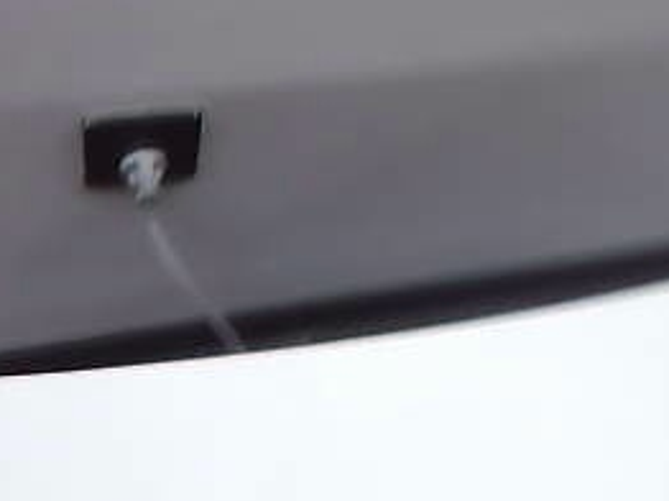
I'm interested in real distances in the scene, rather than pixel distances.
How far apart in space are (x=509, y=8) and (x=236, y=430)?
510mm

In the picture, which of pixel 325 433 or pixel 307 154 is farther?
pixel 307 154

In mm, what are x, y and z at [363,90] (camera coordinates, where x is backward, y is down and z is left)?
(-918, -127, -23)

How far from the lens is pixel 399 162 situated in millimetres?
1014

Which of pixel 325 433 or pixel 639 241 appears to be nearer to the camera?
pixel 325 433

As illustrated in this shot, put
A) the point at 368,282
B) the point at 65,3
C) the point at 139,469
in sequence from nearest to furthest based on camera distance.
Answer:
the point at 139,469 < the point at 65,3 < the point at 368,282

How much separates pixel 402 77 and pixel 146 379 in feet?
1.635

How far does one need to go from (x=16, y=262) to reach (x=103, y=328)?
0.145m

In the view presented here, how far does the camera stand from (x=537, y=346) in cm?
50.7

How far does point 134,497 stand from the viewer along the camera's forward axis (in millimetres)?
448

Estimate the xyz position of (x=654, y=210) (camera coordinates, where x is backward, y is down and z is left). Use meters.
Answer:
(-1.214, -0.042, -0.343)

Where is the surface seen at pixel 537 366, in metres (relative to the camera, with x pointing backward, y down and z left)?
(-0.501, 0.051, -0.089)

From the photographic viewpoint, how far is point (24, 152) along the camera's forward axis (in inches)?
34.92

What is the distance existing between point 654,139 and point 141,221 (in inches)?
19.17

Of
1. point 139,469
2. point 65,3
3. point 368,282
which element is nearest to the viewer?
point 139,469

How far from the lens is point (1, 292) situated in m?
1.041

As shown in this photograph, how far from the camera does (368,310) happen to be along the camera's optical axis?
1.222 m

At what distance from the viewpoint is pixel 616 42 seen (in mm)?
946

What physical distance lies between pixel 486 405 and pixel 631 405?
0.217 ft

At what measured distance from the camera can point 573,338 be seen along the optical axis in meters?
0.512

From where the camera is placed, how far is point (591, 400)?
0.496m

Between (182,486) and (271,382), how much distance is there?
0.056 m
